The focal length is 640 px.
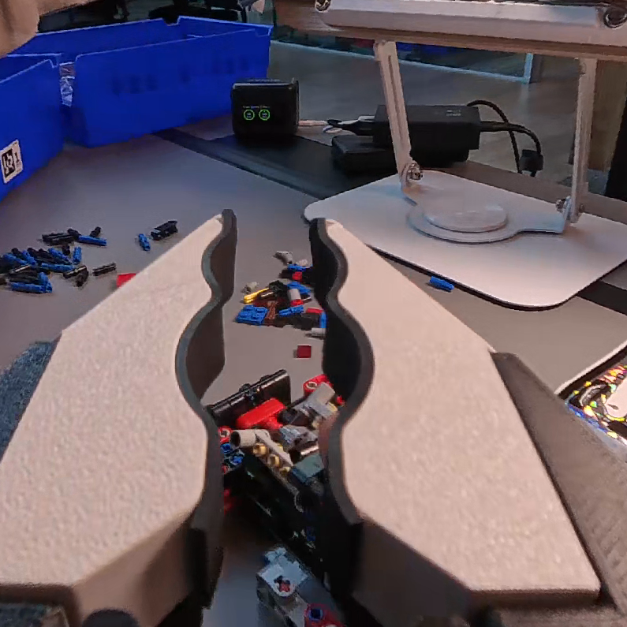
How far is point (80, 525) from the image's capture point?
6.9 centimetres

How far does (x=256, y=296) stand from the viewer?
0.41 metres

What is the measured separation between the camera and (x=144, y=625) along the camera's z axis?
0.07 meters

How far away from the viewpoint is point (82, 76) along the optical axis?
2.131ft

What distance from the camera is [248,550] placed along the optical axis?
0.813 ft

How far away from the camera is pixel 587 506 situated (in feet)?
0.24

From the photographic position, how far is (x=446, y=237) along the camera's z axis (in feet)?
1.55
